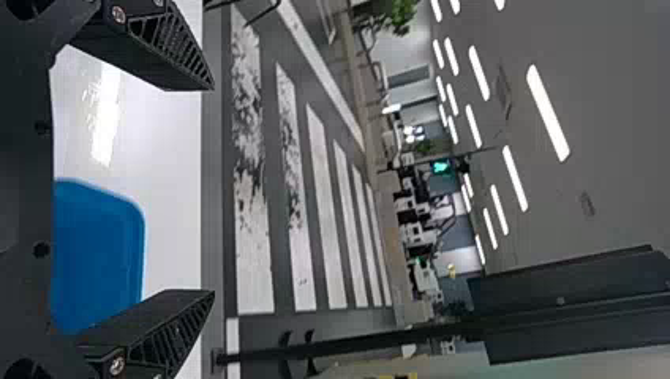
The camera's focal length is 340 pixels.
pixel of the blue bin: 98,251
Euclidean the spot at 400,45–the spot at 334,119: 12.0 feet
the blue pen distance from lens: Not in this picture
